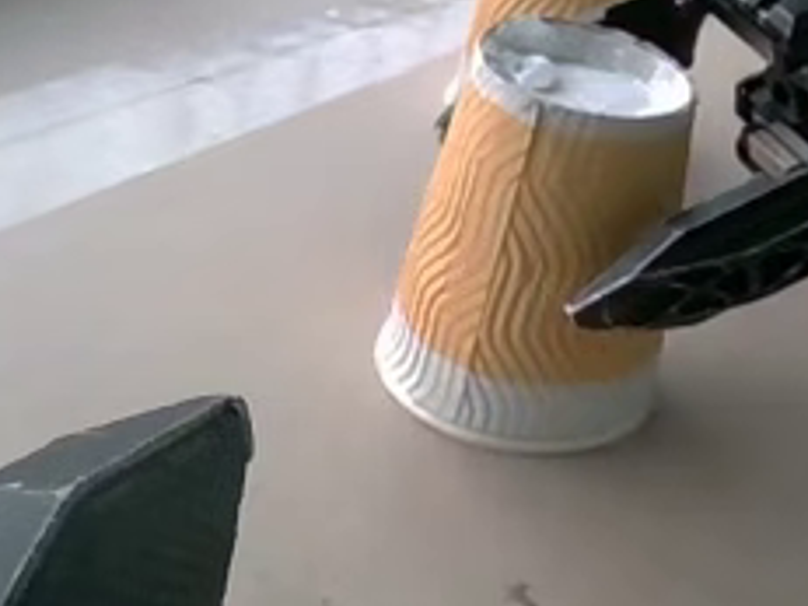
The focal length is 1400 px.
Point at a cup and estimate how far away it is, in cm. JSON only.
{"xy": [575, 124], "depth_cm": 28.8}
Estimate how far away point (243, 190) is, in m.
0.390
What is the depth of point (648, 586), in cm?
29.1
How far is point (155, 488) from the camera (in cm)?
8.2
